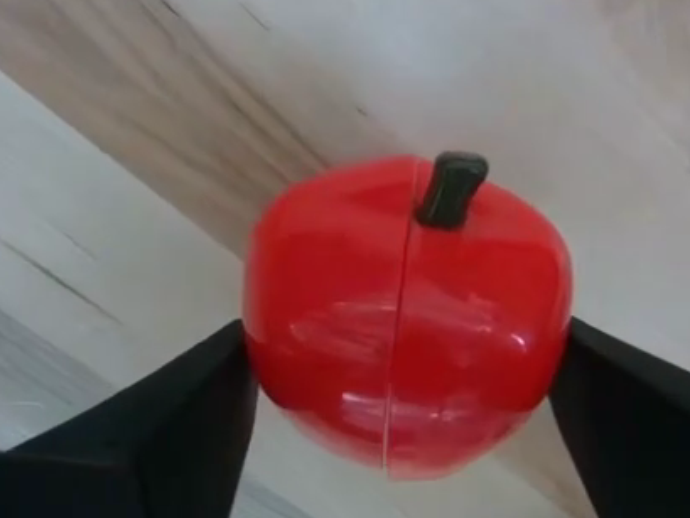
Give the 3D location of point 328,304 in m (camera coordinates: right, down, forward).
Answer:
(-0.003, 0.007, 0.082)

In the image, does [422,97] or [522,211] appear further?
[422,97]

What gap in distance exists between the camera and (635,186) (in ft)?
0.412

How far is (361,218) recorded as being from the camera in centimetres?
8.7

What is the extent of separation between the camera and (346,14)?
0.359ft

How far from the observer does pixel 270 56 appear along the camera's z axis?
11.1 centimetres

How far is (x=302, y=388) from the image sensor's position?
0.278ft

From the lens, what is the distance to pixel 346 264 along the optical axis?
8.3 centimetres

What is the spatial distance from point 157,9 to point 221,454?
84mm

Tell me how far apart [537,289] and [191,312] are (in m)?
0.077

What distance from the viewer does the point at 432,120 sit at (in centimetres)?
11.7

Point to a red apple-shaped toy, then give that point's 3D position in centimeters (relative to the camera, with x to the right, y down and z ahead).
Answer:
(405,312), at (0.9, 0.8, 8.0)

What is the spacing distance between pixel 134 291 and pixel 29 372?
32 millimetres

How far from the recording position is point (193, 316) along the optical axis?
0.125m

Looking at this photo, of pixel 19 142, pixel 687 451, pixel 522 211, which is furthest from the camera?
pixel 19 142

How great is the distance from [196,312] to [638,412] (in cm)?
9.0

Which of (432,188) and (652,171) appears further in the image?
(652,171)

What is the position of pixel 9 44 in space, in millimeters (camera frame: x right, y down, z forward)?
(-66, -42, 105)
